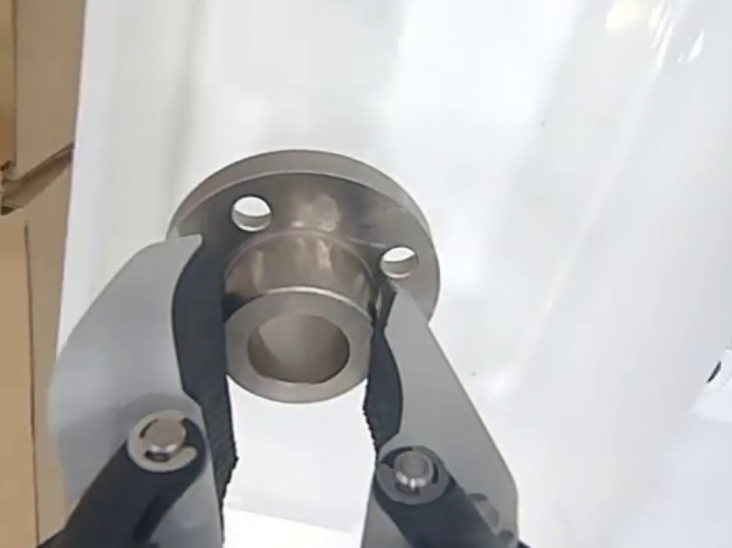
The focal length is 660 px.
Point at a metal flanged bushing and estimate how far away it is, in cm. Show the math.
Pixel: (311, 234)
Edge pixels: (225, 305), (424, 222)
Apparent size = √((424 - 225)² + (305 - 222)²) = 216 px
Real size ≈ 4.4 cm
Distance from the camera = focal length × real size / apparent size = 660 × 4.4 / 216 = 13.4 cm
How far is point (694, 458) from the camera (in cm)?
124.9
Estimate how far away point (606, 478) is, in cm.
31.5
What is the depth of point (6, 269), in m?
0.296
